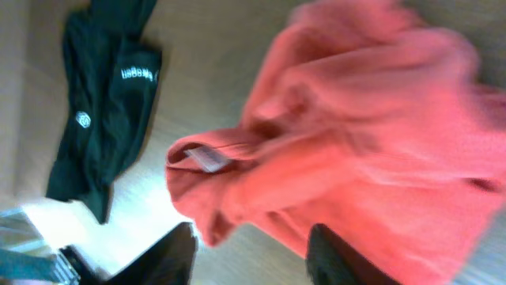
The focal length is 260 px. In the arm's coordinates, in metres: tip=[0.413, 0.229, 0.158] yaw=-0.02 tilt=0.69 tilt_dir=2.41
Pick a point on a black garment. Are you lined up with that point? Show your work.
Black garment: at (113, 64)
Where the gripper would land, going straight down: (346, 180)
Offset right in the image ~ -0.344 m
Offset up in the image ~ 0.153 m
Image right, in the arm's axes = (cos(yaw), sin(yaw)) = (cos(-0.02), sin(-0.02)) = (1.000, -0.020)
Image up, in the arm's axes = (-sin(yaw), cos(yaw)) = (0.020, 1.000)
Move = offset right * image right + offset up * image up = -0.344 * (1.000, -0.020) + 0.153 * (0.020, 1.000) = (-0.341, 0.160) m
Target = tip + move = (0.413, 0.229) + (-0.341, 0.160) = (0.072, 0.389) m
Distance to move = sqrt((-0.341)**2 + 0.160**2) = 0.377 m
Lined up (within 0.02 m)? 0.377 >= 0.02, so no
